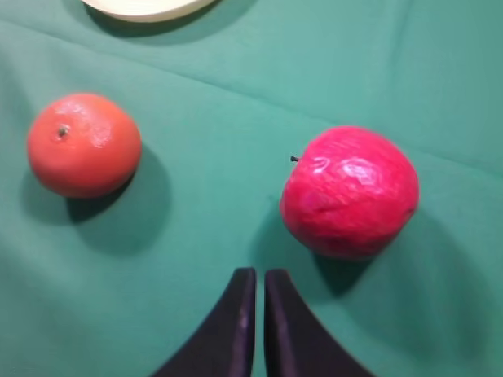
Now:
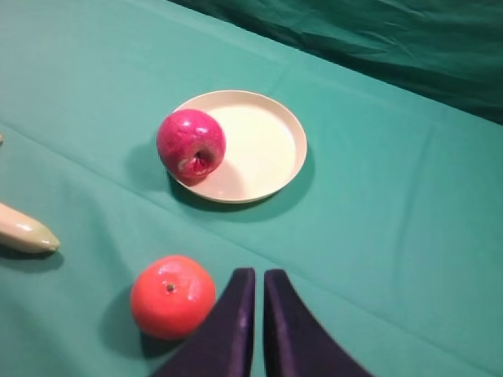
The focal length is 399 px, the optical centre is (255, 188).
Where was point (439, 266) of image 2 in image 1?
[457, 47]
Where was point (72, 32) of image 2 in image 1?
out of view
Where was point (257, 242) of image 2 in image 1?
[197, 64]
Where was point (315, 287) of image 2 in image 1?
[275, 108]
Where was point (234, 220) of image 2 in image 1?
[165, 41]
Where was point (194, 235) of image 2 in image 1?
[116, 71]
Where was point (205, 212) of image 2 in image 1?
[128, 39]
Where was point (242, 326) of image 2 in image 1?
on the gripper
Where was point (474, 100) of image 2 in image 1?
out of view
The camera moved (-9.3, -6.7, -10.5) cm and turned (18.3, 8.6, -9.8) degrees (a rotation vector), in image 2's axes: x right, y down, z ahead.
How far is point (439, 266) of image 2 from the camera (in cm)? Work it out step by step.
In image 1: (457, 47)
Lens distortion: small
With the camera's turn undone = (457, 47) rotated by (-18.3, -8.6, 9.8) degrees = (388, 211)
Disparity in y = 211 - 266 = -55 px
Pixels from centre = 211 - 188 = 23 px
Depth = (focal length · move down - pixels from centre · move ahead) / disparity = (399 · (-6.7) - 23 · (-10.5)) / (-55) = (-2673.3 - (-241.5)) / (-55) = -2431.8 / (-55) = 44.2 cm
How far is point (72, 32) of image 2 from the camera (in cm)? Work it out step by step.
In image 1: out of view, so can't triangulate
Estimated depth ≈ 64.2 cm
